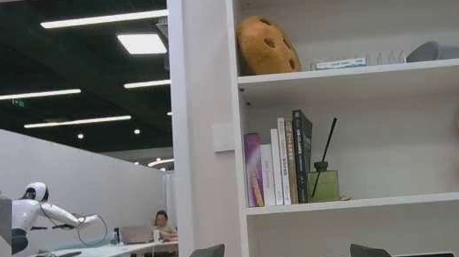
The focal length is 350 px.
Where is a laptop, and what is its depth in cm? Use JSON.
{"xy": [132, 235], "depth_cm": 466.5}
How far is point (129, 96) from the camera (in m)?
6.46
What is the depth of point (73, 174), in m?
4.88
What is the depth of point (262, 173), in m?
0.94
